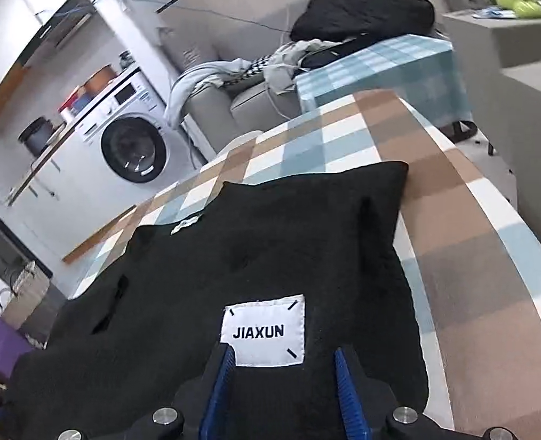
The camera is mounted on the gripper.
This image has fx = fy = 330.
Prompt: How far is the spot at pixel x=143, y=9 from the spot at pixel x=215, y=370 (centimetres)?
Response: The distance is about 238.0 centimetres.

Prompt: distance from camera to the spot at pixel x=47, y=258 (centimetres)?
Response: Around 249.8 centimetres.

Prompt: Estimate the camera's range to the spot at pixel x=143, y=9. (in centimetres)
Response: Its depth is about 175.4 centimetres.

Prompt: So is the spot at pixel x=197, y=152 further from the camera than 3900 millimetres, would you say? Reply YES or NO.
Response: NO.

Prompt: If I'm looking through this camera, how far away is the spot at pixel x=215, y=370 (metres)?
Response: 0.097 metres, roughly.

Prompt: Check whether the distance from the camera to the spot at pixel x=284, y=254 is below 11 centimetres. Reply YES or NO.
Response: NO.

